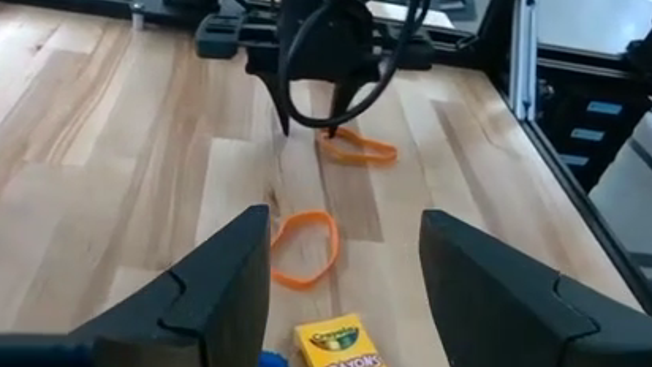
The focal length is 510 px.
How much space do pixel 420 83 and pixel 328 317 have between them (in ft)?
1.156

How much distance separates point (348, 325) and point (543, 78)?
1.663ft

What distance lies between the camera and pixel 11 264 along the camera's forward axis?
0.966 feet

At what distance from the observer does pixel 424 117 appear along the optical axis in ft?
1.735

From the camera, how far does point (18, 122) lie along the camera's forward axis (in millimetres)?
390

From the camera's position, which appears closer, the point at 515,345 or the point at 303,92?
the point at 515,345

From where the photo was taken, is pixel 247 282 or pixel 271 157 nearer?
pixel 247 282

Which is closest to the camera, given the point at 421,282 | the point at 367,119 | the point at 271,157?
the point at 421,282

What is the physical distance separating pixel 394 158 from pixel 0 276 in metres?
0.310

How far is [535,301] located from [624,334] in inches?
0.41

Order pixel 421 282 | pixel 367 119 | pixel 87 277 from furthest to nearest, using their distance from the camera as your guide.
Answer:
pixel 367 119
pixel 421 282
pixel 87 277

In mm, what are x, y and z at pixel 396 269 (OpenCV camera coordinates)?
(48, 58, 358)

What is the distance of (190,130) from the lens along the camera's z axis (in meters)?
0.430

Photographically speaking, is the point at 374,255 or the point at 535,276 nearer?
the point at 535,276

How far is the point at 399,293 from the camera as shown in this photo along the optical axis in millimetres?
343

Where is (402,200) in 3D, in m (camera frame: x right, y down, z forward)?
(0.061, 0.013, 0.418)

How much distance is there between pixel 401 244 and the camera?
14.90 inches

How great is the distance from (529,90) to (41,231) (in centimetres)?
50.2

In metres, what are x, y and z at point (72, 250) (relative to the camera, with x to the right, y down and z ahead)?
(-0.157, 0.042, 0.311)

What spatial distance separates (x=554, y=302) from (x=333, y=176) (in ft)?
1.167

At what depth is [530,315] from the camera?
2.64 inches

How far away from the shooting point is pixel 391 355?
306mm

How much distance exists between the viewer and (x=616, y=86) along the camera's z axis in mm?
681
